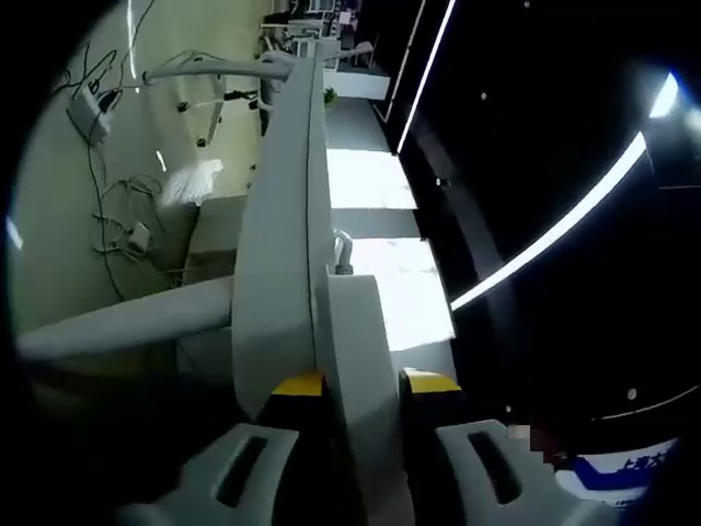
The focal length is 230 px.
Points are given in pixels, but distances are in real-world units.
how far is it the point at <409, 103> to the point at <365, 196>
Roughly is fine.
About 2.2m
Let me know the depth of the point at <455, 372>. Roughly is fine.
About 2.6m
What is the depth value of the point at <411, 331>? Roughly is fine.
About 2.8m
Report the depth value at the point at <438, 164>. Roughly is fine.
About 3.1m
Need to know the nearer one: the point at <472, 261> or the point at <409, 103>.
The point at <472, 261>
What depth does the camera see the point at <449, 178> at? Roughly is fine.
About 2.9m
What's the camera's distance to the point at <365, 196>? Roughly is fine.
About 3.7m
